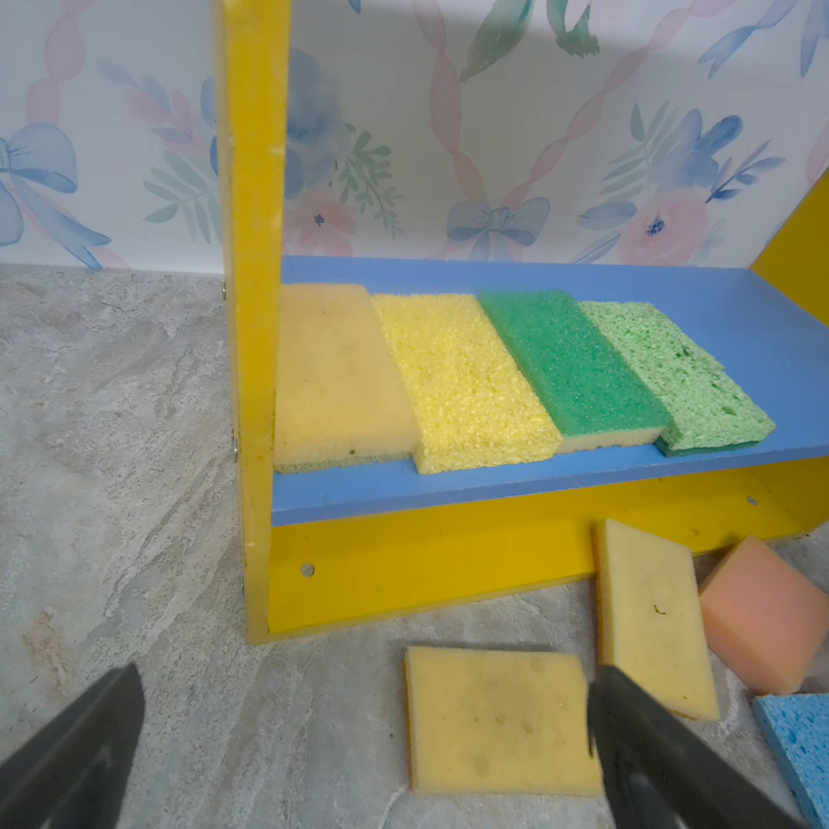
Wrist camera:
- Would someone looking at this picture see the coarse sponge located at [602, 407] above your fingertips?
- yes
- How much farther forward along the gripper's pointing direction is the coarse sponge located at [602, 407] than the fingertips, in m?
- about 0.164 meters
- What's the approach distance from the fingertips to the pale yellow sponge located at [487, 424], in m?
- about 0.144 meters
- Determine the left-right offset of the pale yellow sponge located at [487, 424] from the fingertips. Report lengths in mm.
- 64 millimeters to the right
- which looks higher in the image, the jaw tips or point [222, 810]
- the jaw tips
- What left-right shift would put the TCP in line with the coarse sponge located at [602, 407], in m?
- 0.131 meters to the right
